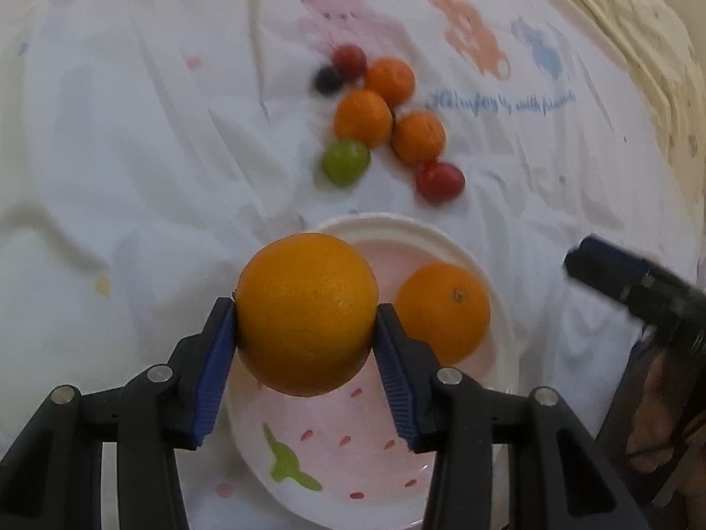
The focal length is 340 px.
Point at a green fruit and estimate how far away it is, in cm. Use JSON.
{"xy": [344, 163], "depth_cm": 21.8}
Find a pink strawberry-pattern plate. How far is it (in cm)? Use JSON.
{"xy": [357, 472], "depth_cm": 16.2}
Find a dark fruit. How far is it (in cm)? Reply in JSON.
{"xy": [328, 79], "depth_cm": 25.1}
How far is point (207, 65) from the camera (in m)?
0.22
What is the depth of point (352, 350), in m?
0.10
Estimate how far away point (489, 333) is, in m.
0.21
